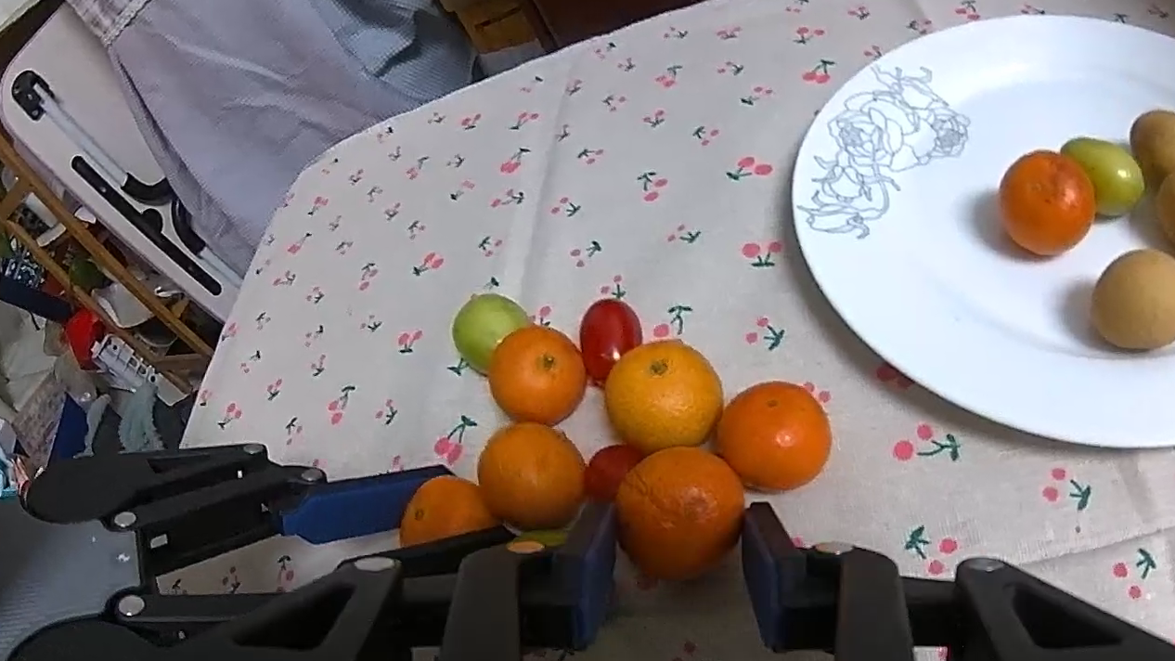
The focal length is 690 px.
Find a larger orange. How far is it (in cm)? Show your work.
Position in the image: (680, 511)
Opposite edges: (679, 447), (679, 579)
Span in the image = 579 − 447 = 132 px
Real span ≈ 2.8 cm
Distance from the camera = focal length × real span ÷ span in the image = 690 × 2.8 ÷ 132 = 14.6 cm
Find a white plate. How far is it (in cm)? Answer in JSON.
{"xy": [917, 326], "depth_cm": 18.8}
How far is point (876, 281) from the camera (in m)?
0.201
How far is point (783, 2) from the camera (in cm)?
33.2
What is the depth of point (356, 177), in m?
0.388
